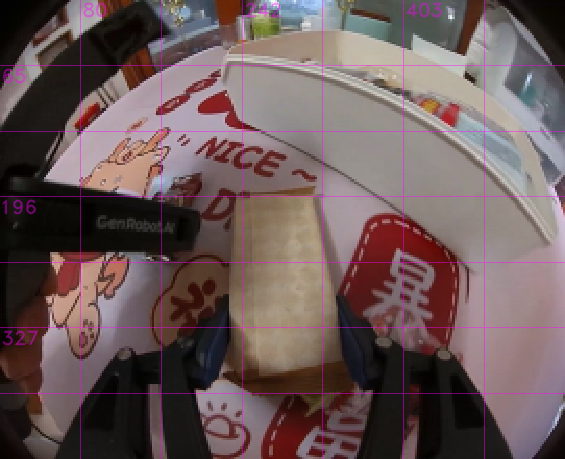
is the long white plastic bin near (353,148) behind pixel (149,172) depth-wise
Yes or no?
No
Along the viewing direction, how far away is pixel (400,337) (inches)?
4.4 inches
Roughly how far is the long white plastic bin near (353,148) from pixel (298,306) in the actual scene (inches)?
4.3 inches
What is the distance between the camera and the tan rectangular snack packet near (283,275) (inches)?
4.3 inches
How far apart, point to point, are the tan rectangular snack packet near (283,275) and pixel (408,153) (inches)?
3.9 inches
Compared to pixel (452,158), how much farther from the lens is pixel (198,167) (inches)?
3.9 inches
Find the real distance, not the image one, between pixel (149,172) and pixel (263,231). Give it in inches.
6.1 inches
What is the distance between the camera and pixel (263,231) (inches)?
4.9 inches
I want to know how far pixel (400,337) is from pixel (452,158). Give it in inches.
4.3 inches
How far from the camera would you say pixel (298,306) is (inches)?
4.0 inches
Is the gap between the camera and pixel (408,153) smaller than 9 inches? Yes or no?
Yes
